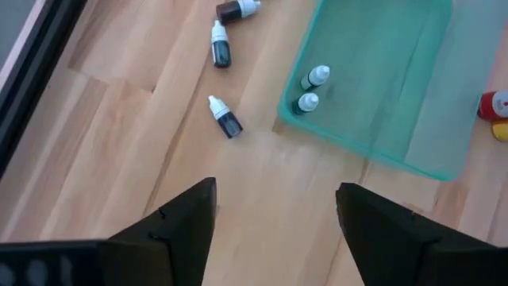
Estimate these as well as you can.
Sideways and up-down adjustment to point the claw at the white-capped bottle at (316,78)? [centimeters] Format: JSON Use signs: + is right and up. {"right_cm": 4.9, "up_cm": 3.1}
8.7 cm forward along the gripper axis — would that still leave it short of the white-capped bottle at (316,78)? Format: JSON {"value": true}
